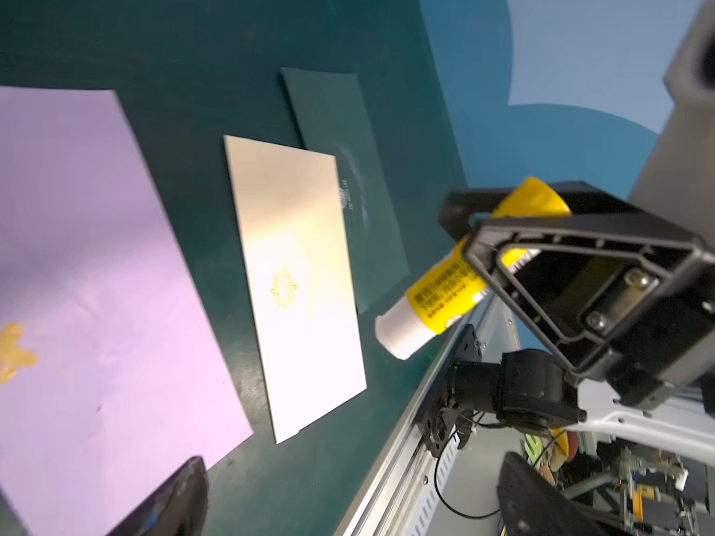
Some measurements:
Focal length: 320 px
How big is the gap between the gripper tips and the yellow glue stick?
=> approx 8.1 centimetres
